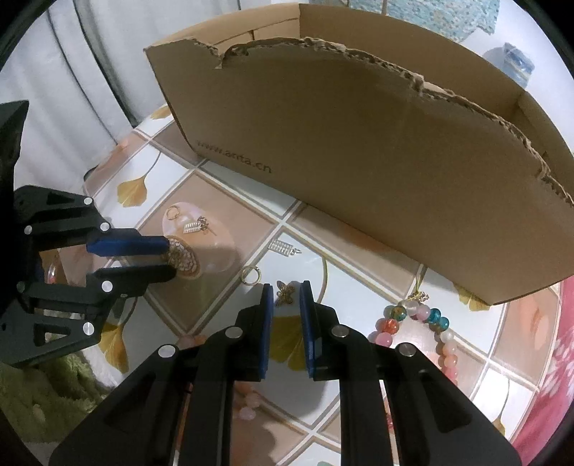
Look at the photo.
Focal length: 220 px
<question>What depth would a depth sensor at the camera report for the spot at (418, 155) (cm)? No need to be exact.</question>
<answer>7 cm</answer>
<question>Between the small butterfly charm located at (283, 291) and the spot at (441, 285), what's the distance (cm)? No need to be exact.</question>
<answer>11 cm</answer>
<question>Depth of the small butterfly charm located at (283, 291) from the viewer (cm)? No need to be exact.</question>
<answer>13 cm</answer>
